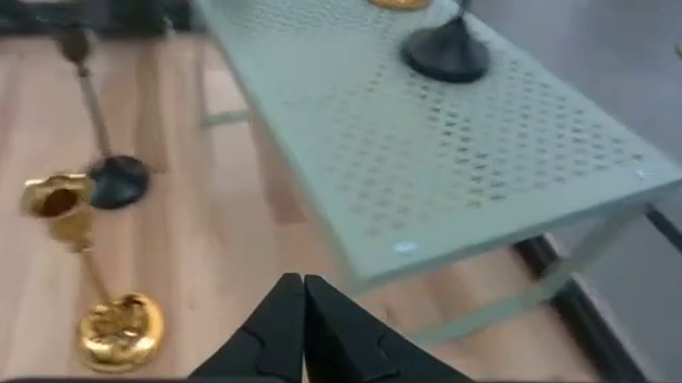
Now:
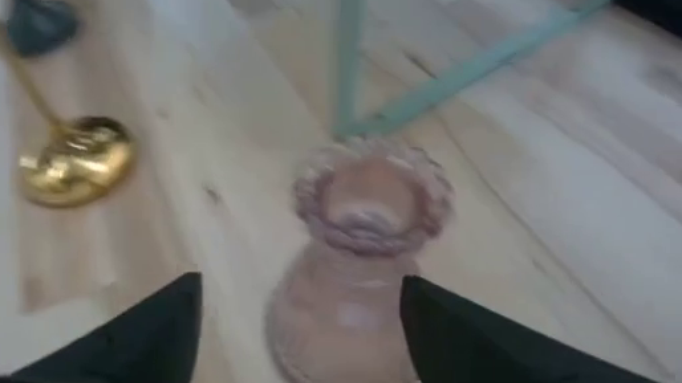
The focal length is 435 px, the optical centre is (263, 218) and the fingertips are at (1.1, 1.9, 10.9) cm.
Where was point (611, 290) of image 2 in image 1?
out of view
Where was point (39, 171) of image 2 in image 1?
[88, 340]
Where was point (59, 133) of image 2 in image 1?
[107, 313]
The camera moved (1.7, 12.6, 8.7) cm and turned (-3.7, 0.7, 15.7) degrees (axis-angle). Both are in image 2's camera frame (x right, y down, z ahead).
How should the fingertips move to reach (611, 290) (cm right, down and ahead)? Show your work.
In image 1: out of view, so can't triangulate
Depth ≈ 17.8 cm
Right of the camera ≈ 14.4 cm
Down from the camera ≈ 3.0 cm
Offset = (right, down, depth) - fingertips = (14.4, 3.0, 17.8) - (1.1, 1.9, 10.9) = (13.3, 1.1, 6.9) cm
Would closing now pinch that exact spot? no
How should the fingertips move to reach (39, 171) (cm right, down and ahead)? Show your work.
In image 1: (88, 340)
Lens distortion: small
With the camera's turn undone = (88, 340) rotated by (3.7, -0.7, -15.7) degrees = (121, 354)
Parallax in y = 354 - 171 = 183 px
Pixels from centre = 354 - 218 = 136 px
Depth = (focal length * move down - pixels from centre * move ahead) / parallax = (435 * 12.6 - 136 * 8.7) / 183 = (5481 - 1183.2) / 183 = 4297.8 / 183 = 23.5 cm
Right of the camera = (x - centre x) * depth / focal length = (39 - 263) * 23.5 / 435 = -12.1 cm
Down from the camera = (y - centre y) * depth / focal length = (171 - 218) * 23.5 / 435 = -2.5 cm
Offset = (right, down, depth) - fingertips = (-12.1, -2.5, 23.5) - (1.1, 1.9, 10.9) = (-13.2, -4.4, 12.6) cm
Would closing now pinch that exact spot? no
